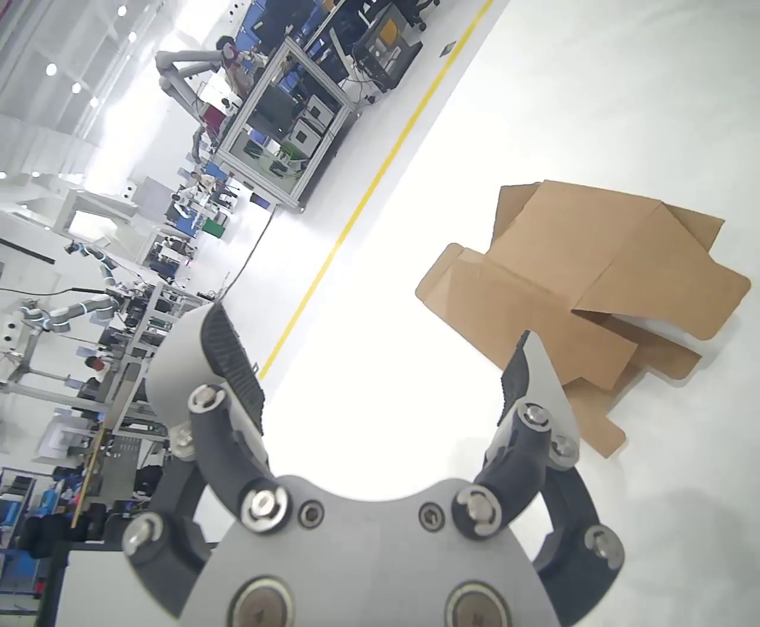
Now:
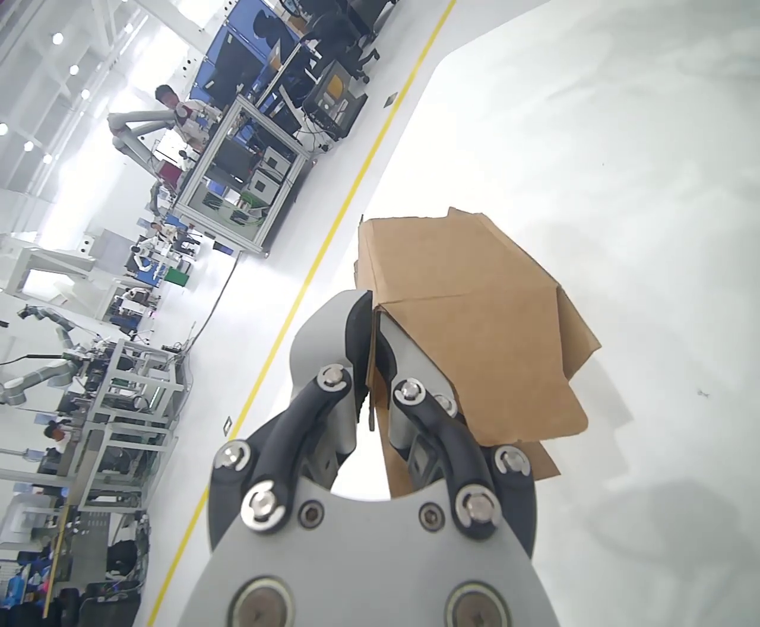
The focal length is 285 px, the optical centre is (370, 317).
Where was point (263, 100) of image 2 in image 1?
[312, 43]
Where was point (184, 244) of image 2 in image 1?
[222, 196]
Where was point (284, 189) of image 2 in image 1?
[325, 141]
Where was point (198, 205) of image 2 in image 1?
[239, 152]
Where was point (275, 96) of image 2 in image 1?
[324, 41]
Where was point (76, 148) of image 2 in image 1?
[122, 91]
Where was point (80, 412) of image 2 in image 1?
[119, 346]
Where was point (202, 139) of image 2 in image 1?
[247, 84]
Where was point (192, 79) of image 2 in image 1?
[239, 24]
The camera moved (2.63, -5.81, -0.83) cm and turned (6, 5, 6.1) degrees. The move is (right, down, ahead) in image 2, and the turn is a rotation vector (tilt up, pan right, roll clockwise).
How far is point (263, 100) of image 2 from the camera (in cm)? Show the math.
Match in image 1: (312, 43)
Lens distortion: too large to triangulate
Depth by eye ~ 247.8 cm
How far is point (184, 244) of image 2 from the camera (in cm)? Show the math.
Match in image 1: (222, 196)
Lens distortion: small
Without the rotation = (222, 196) rotated by (-6, -5, -6.1) degrees = (184, 242)
Disparity in y = 242 - 244 = -2 px, too small to triangulate
Depth by eye ~ 676.4 cm
